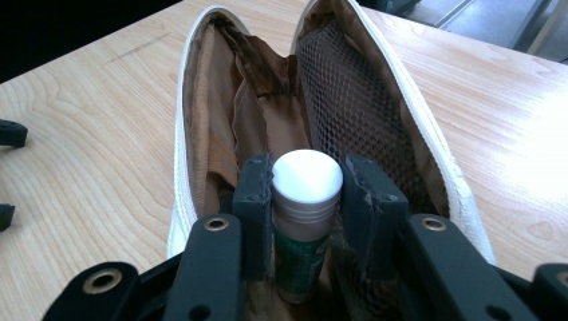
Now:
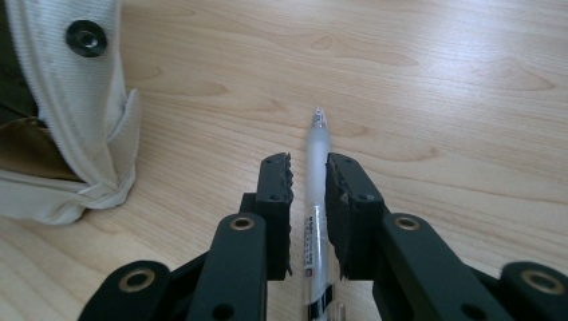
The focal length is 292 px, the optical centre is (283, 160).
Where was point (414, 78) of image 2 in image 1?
out of view
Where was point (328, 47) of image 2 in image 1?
[550, 238]
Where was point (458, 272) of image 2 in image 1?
on the gripper
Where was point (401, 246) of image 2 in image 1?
on the gripper
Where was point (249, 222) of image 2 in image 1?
on the gripper
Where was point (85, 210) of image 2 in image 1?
out of view
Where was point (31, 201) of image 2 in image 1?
out of view
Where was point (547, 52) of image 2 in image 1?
out of view
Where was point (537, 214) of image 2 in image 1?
out of view
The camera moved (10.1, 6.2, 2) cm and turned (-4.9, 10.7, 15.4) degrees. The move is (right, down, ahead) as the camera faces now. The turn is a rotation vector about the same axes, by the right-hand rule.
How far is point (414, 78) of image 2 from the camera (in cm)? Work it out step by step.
In image 1: out of view, so can't triangulate
Estimated depth ≈ 16.2 cm
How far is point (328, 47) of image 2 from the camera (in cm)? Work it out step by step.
In image 1: (550, 238)
Lens distortion: small
With the camera's turn undone = (550, 238) rotated by (4.9, -10.7, -15.4) degrees = (468, 147)
Disparity in x = 468 − 328 = 140 px
Pixels from centre = 468 − 283 = 185 px
Depth = (focal length × move right − pixels from centre × move ahead) ÷ disparity = (292 × 10.1 − 185 × 2) ÷ 140 = (2949.2 − 370) ÷ 140 = 2579.2 ÷ 140 = 18.4 cm
